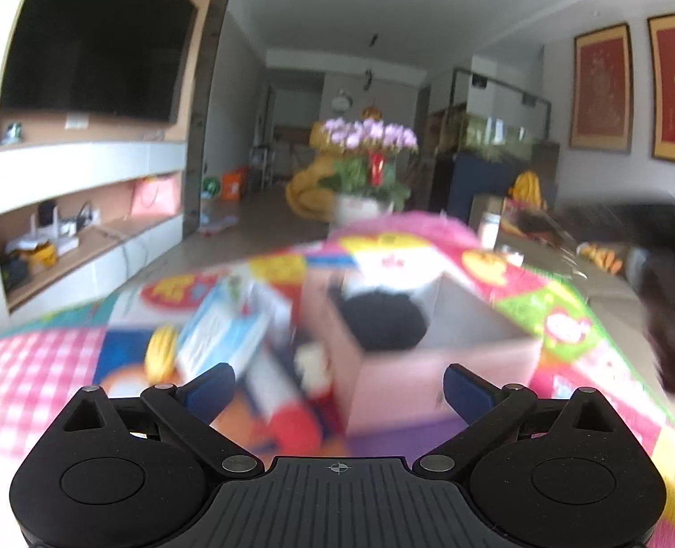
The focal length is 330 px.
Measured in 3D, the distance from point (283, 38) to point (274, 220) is 3086 millimetres.
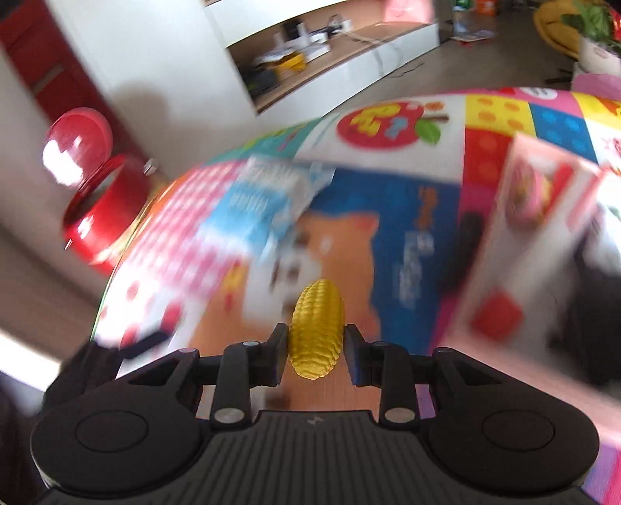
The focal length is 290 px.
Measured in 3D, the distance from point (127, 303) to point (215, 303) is 138 millimetres.
